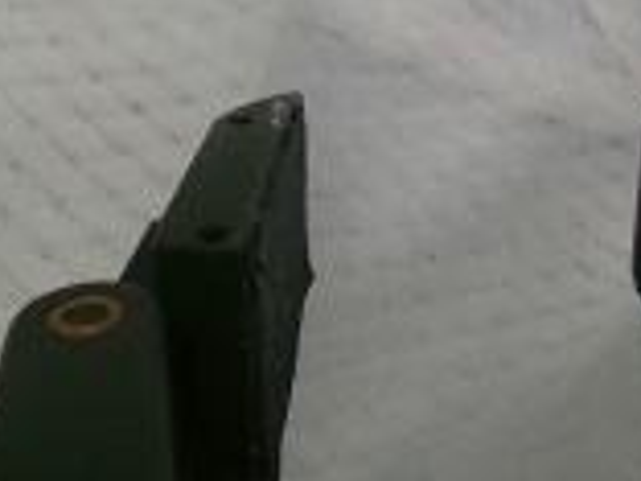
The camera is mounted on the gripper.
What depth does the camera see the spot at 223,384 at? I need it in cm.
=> Depth: 8 cm.
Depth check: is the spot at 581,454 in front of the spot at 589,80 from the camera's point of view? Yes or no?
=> yes
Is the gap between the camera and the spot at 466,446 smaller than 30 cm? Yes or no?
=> yes
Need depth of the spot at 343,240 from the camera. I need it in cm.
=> It's 14 cm away.
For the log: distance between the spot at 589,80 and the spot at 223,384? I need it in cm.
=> Roughly 10 cm.
